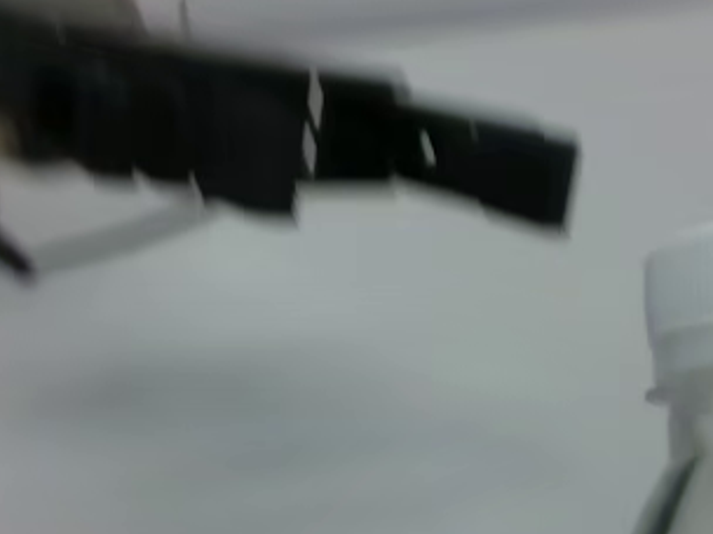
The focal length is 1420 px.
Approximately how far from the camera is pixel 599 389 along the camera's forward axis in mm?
501

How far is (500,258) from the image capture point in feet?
1.949

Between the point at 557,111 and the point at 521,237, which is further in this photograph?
the point at 557,111

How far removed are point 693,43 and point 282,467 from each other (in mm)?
443

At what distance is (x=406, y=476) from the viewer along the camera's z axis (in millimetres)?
464

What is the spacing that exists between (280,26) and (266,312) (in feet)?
1.003

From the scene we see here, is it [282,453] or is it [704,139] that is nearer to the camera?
[282,453]

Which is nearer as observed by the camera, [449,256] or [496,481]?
[496,481]

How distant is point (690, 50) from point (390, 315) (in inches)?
12.82

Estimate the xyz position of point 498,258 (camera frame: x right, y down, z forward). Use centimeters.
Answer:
(5.9, -0.4, 59.4)

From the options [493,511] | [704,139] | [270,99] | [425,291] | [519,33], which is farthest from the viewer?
[519,33]

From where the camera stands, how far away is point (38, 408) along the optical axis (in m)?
0.517

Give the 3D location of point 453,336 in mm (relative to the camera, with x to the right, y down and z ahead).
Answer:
(37, 26, 542)

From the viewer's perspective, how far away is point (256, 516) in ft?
1.478

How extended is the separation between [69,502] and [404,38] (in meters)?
0.448

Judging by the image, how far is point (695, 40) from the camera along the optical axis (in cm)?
81.2

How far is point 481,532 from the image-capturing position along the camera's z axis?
434mm

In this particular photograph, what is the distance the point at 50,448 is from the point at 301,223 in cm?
18.3

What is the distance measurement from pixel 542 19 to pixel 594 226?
267 mm

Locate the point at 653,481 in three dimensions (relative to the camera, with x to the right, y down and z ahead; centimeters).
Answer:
(9.6, 6.9, 45.0)

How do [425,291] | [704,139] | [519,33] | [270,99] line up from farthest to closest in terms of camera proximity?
[519,33]
[704,139]
[425,291]
[270,99]

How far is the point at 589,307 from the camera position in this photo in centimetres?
55.3

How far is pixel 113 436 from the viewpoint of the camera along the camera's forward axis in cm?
49.7
